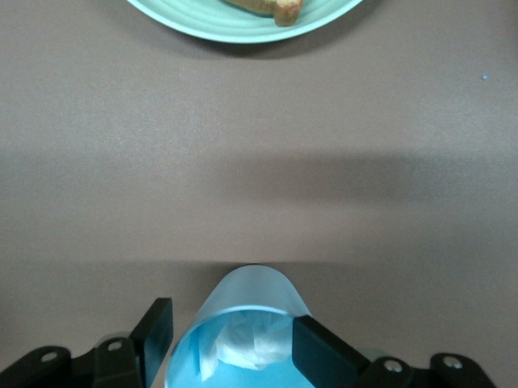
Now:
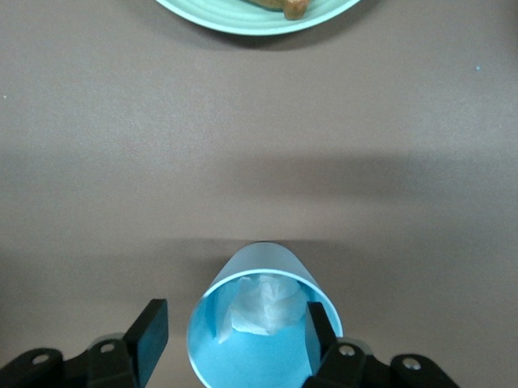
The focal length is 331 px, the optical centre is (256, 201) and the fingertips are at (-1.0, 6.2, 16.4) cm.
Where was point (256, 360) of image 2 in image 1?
out of view
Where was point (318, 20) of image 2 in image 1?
[311, 27]
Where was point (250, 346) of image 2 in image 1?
[238, 381]
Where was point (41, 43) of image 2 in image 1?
[12, 52]
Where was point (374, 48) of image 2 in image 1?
[373, 55]
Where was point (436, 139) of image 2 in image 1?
[441, 154]
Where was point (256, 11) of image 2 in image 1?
[244, 17]
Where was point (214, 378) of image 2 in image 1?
out of view
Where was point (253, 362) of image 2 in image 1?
out of view
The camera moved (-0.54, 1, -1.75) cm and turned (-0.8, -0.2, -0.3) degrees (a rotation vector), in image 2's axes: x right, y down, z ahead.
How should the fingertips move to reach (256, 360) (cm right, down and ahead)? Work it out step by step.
Same point in image 1: out of view, so can't triangulate
Estimated depth ~ 19.0 cm
Right of the camera = (x - centre x) * depth / focal length = (256 - 256) * 19.0 / 331 = 0.0 cm
Down from the camera = (y - centre y) * depth / focal length = (360 - 201) * 19.0 / 331 = 9.1 cm
Offset = (right, down, depth) - fingertips = (0.0, 9.1, 19.0) - (-1.0, 6.2, 16.4) = (1.0, 2.9, 2.6) cm
Between the fingers? no
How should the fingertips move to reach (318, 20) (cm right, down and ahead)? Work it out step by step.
Same point in image 1: (311, 27)
Lens distortion: small
Without the rotation = (311, 27) rotated by (0.8, 0.2, 0.3) degrees = (314, 21)
Shift in x = 314 - 318 = -4 px, too small to triangulate
Estimated depth ~ 19.2 cm
Right of the camera = (x - centre x) * depth / focal length = (318 - 256) * 19.2 / 331 = 3.6 cm
Down from the camera = (y - centre y) * depth / focal length = (20 - 201) * 19.2 / 331 = -10.5 cm
Offset = (right, down, depth) - fingertips = (3.6, -10.5, 19.2) - (-1.0, 6.2, 16.4) = (4.6, -16.7, 2.8) cm
Between the fingers? no
